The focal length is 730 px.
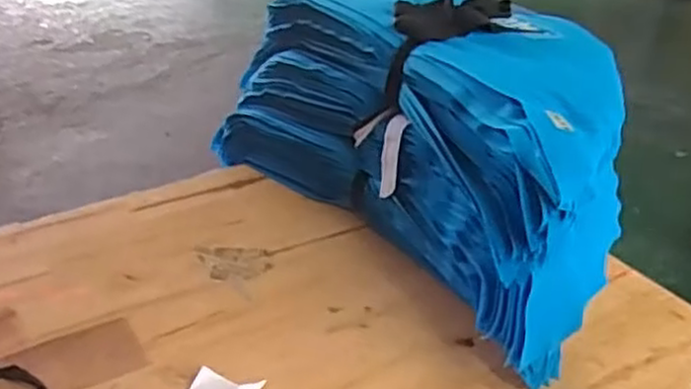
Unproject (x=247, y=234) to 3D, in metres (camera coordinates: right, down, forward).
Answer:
(-0.120, 0.048, 0.889)

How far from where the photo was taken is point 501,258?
658 millimetres

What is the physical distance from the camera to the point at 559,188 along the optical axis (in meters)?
0.611

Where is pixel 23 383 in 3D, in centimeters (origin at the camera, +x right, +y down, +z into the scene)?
(-30.0, 17.7, 67.0)

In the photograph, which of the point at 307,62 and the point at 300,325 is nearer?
the point at 300,325

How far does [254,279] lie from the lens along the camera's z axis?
824mm

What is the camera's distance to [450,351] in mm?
746

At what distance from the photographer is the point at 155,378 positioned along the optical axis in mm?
695

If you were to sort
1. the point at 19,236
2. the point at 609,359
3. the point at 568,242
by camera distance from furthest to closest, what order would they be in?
the point at 19,236, the point at 609,359, the point at 568,242

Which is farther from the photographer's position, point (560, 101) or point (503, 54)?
point (503, 54)

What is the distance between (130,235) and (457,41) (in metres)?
0.440

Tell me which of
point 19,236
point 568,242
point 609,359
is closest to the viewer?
point 568,242

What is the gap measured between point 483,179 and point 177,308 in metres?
0.344

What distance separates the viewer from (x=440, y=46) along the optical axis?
786mm

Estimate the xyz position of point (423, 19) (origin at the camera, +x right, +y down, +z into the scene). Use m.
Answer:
(0.088, -0.197, 0.828)

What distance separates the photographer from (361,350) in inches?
29.20

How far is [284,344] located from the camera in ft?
2.432

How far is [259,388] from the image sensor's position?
0.682 meters

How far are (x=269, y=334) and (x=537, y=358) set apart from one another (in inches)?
10.09

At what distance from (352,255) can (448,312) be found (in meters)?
0.138

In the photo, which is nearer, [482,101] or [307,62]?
[482,101]

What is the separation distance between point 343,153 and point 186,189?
22.6 centimetres

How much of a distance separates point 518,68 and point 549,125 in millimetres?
127
